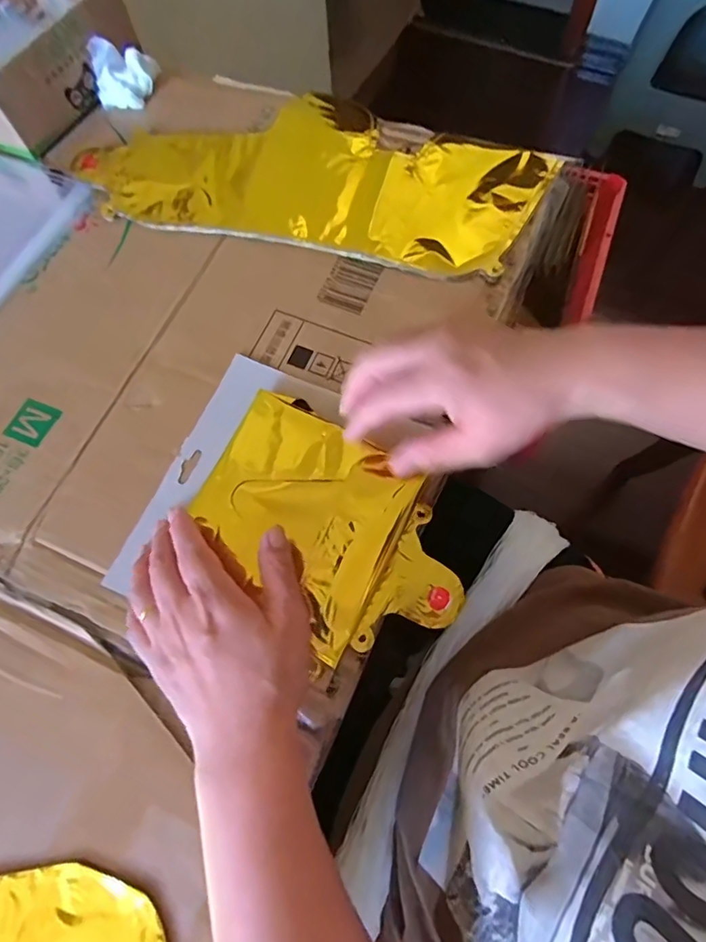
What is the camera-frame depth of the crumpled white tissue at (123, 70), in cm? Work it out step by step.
Edge pixels: (106, 39), (106, 109)
True size across the line of sight ~ 6.8 cm
Apparent size = 109 - 39 = 70 px
Focal length ~ 520 px
Depth = focal length * true size / apparent size = 520 * 6.8 / 70 = 50.5 cm
